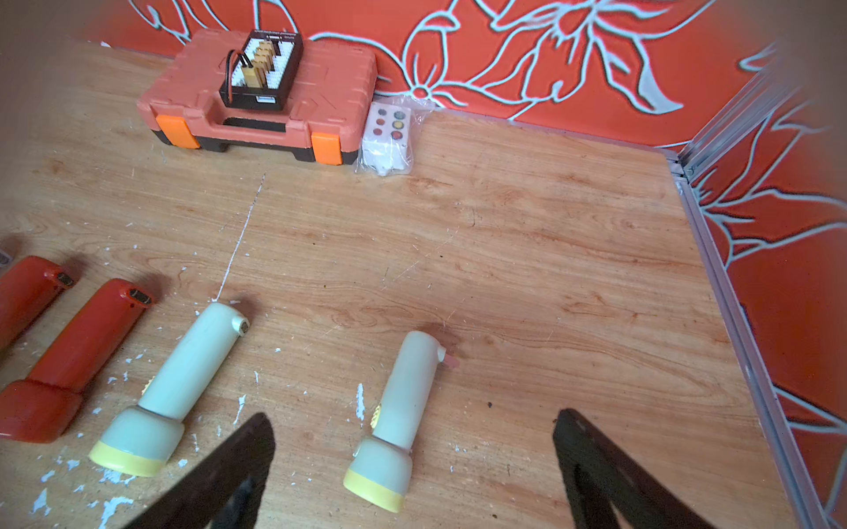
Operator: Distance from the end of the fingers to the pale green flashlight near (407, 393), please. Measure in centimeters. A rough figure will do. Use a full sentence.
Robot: The distance separating the pale green flashlight near (407, 393) from the fingertips is 16 cm.
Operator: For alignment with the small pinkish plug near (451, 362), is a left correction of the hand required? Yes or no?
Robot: no
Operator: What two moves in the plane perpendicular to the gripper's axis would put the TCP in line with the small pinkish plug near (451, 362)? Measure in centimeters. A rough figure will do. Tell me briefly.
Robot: It's 3 cm to the right and 12 cm down.
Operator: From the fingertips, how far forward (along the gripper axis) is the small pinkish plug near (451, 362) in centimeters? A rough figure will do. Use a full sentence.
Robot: The forward offset of the small pinkish plug near (451, 362) from the gripper's fingertips along the gripper's pointing direction is 14 cm.
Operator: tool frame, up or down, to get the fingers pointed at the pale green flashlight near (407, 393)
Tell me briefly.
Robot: It's down in the gripper's frame.
